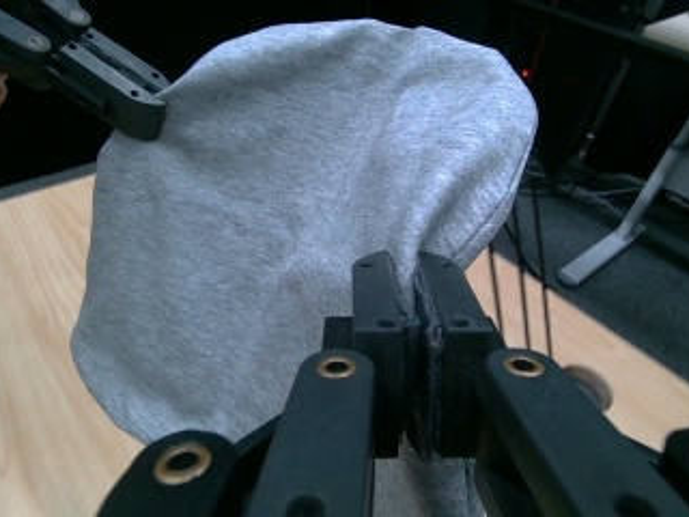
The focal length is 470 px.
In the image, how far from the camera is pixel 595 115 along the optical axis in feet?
5.667

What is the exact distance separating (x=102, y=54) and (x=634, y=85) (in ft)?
6.399

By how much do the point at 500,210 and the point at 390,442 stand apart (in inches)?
2.82

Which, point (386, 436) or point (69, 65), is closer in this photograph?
point (386, 436)

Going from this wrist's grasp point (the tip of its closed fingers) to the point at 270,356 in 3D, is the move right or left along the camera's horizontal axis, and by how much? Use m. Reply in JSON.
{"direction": "left", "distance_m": 0.039}

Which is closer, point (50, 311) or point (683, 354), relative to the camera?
point (50, 311)

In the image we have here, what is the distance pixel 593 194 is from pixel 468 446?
78.30 inches

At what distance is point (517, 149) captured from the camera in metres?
0.128

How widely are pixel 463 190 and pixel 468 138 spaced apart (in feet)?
0.050

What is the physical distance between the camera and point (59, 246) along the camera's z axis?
482 millimetres

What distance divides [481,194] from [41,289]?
0.451 m

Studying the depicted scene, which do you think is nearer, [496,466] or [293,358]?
[496,466]

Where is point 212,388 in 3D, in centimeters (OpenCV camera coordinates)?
(-5.2, 5.1, 18.5)

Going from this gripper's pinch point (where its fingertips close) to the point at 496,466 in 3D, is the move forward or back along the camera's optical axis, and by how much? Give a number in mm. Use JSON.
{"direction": "back", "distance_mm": 43}

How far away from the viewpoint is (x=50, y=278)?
0.452 meters

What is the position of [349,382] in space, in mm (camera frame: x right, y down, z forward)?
(1, 17, 65)

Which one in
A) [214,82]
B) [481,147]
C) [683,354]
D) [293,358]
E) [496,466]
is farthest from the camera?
[683,354]

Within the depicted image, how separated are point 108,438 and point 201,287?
22.3 centimetres

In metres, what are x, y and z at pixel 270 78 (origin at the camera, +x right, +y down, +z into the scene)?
(-0.029, -0.070, 0.183)

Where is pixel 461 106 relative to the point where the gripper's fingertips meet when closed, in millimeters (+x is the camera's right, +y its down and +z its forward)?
(22, -53, 29)

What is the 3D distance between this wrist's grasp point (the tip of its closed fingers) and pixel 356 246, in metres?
0.030

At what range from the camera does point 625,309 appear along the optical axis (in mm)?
1382

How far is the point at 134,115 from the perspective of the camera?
19.2cm

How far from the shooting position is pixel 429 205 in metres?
0.115

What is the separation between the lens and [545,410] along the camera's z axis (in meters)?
0.059

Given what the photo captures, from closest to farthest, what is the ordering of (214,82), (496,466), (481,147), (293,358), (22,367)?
(496,466) → (481,147) → (293,358) → (214,82) → (22,367)

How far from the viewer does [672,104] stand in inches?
65.13
